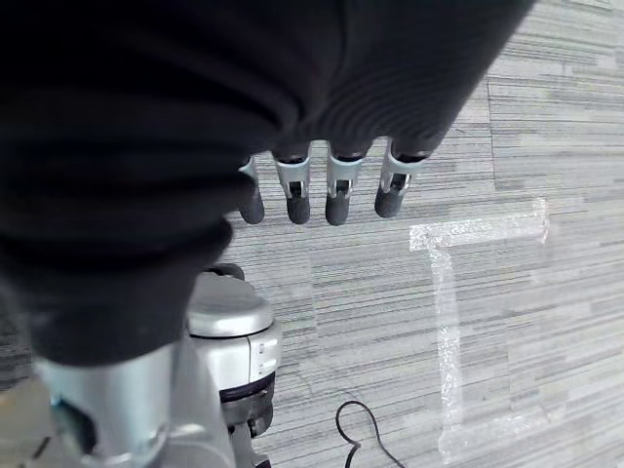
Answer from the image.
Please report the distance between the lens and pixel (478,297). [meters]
Estimated at 0.774m.
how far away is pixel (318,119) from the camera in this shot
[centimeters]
8.5cm or so.
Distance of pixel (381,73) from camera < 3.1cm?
No.
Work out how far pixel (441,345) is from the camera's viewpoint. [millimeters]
Around 755mm.
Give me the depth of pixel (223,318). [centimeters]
I'd say 28.1cm.
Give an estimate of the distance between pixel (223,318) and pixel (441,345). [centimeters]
Roughly 65.6cm in a straight line.
